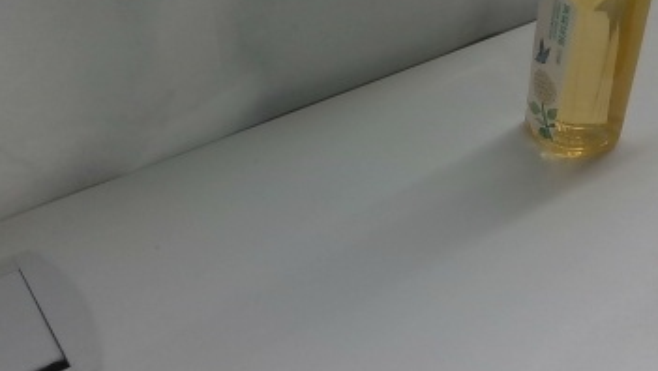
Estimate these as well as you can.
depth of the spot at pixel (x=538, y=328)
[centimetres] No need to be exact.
I'd estimate 44 centimetres.

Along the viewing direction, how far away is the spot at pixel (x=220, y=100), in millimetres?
I'd estimate 601 millimetres.

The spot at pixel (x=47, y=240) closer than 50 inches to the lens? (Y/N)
Y.

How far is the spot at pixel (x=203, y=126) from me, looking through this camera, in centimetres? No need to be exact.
Close to 60 centimetres.

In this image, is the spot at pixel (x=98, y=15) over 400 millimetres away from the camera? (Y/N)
Y.

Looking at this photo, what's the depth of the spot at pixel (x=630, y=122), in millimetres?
It's roughly 557 millimetres from the lens.

